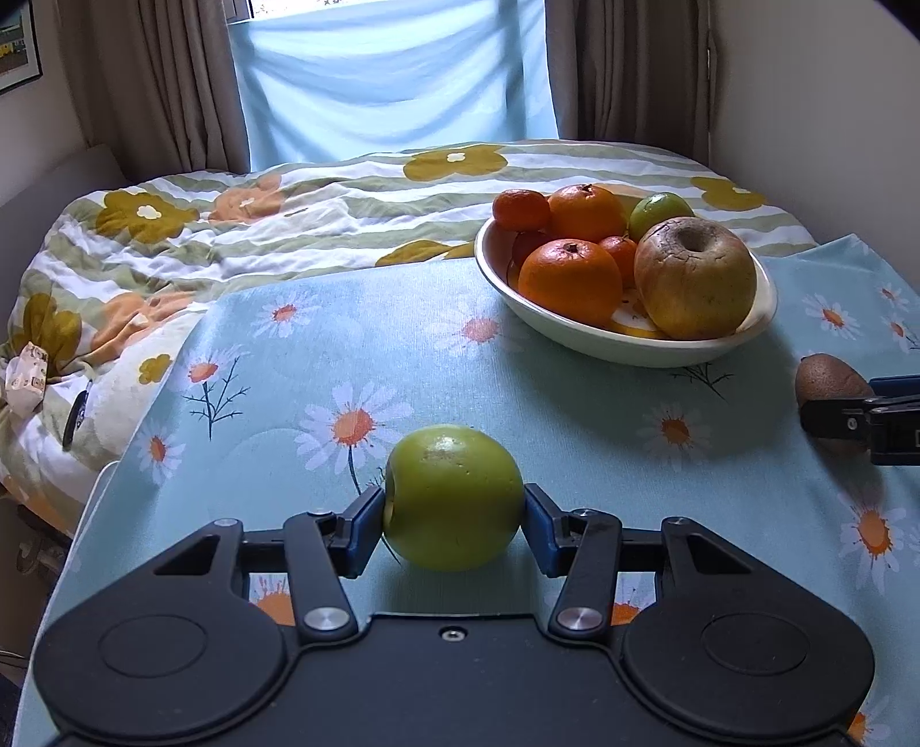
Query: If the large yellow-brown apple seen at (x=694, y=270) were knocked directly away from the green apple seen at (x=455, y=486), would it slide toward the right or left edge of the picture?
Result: Right
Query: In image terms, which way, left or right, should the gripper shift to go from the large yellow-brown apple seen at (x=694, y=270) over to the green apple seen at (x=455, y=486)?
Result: Left
